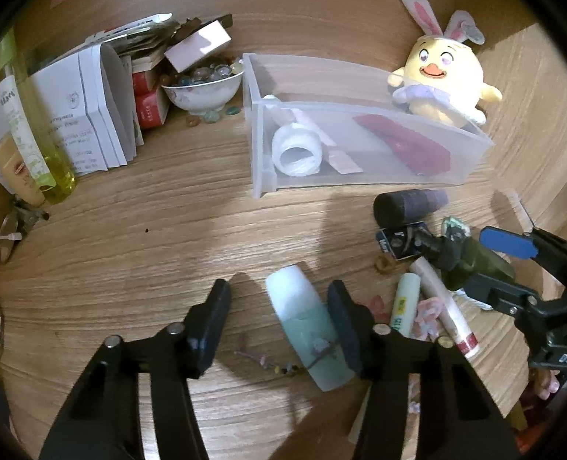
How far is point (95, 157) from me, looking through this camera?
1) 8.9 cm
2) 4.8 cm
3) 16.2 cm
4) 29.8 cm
3
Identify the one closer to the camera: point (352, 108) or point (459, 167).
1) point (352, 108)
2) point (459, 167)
1
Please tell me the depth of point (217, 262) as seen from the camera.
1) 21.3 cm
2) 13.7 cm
2
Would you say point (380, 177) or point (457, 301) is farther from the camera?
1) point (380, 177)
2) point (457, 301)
1
